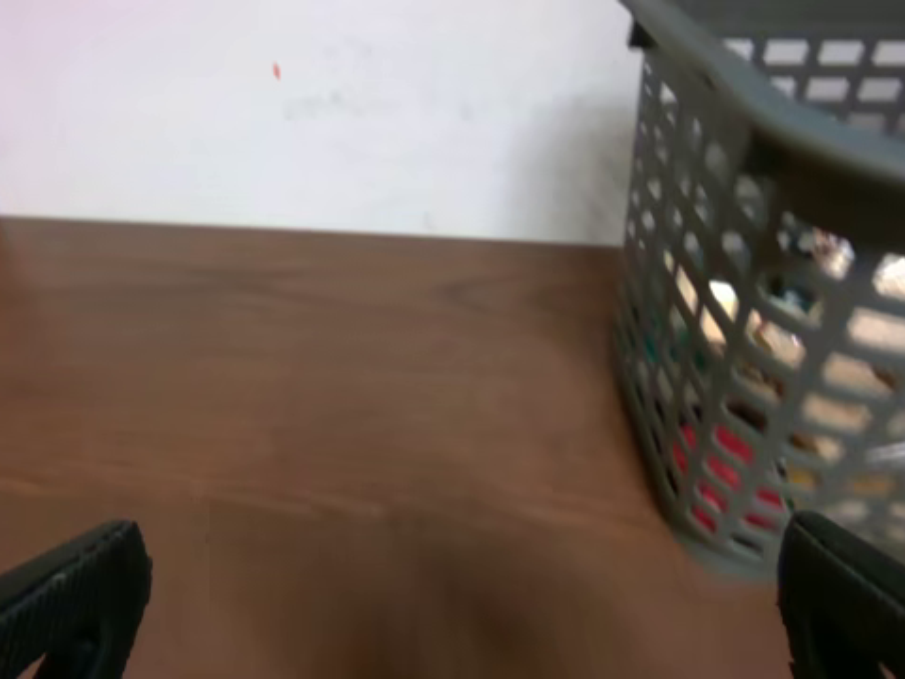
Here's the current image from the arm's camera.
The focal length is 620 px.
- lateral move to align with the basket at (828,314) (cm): right 14.2
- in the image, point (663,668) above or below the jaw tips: below
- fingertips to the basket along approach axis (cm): 13.1
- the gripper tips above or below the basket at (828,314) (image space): below
